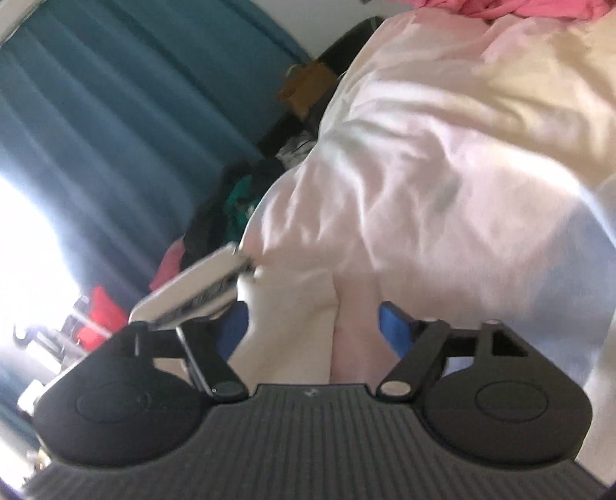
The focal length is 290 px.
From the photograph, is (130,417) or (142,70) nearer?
(130,417)

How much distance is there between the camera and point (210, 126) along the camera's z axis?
4.040 feet

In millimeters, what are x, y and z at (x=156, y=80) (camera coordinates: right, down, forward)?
(-776, -801, 1082)

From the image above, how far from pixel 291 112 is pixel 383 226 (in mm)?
1329

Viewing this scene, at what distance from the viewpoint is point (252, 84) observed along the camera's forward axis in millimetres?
1275

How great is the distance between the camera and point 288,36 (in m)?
1.279

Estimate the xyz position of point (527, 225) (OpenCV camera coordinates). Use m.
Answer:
(0.112, -0.010, 0.121)

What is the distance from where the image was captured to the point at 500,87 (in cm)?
19.8

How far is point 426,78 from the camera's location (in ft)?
0.904

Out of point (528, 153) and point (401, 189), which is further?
point (401, 189)

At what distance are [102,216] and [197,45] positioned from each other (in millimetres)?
979

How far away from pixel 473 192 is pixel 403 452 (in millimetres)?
165

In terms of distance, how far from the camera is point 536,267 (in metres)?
0.107

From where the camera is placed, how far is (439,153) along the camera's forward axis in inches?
7.98

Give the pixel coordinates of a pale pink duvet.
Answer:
(442, 172)

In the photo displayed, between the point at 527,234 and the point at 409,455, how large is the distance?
13.0 cm

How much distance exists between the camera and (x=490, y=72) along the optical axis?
221mm

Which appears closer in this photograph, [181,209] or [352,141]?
[352,141]
